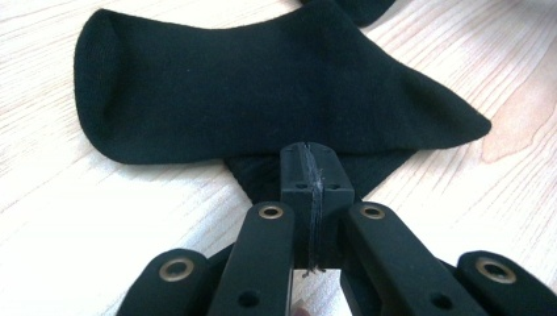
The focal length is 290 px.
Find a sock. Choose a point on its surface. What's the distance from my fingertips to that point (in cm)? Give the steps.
Where the fingertips would meet: at (302, 177), depth: about 11.4 cm
Sock: at (192, 95), depth: about 13.3 cm
Forward = object depth - fingertip depth = 13.3 - 11.4 = 1.9 cm
Right of the fingertips: about -5.0 cm
Down from the fingertips: about -3.7 cm
Straight-line distance = sqrt(forward^2 + right^2 + down^2) = sqrt(1.9^2 + (-5.0)^2 + (-3.7)^2) = 6.5 cm
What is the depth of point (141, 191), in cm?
11.7
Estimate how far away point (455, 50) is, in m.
0.174
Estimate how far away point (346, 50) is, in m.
0.145
